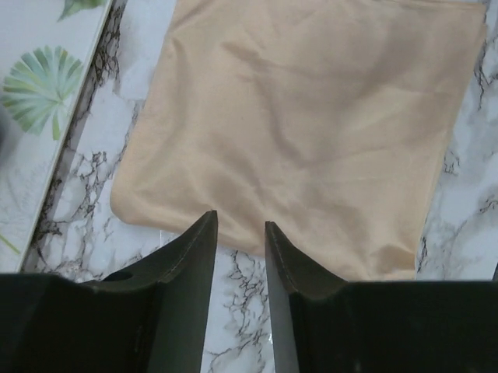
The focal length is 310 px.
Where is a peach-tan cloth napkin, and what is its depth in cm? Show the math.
Location: (299, 114)
Opposite edges: (155, 74), (444, 150)
Apparent size = sqrt((444 - 155)^2 + (150 - 74)^2) = 299 px
Real size ≈ 25.5 cm
Distance = focal length * real size / apparent size = 310 * 25.5 / 299 = 26.4 cm
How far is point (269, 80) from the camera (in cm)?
25.4
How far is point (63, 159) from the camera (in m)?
0.24
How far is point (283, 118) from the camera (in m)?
0.25
